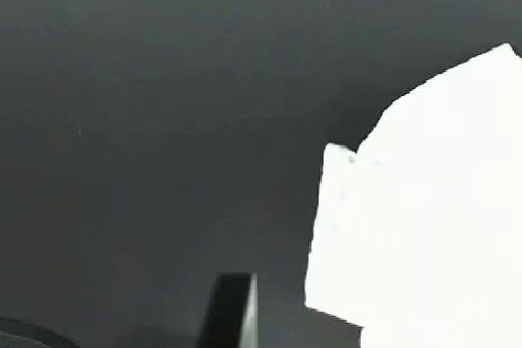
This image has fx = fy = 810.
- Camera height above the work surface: 43.5 cm
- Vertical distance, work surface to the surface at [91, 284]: 0.0 cm
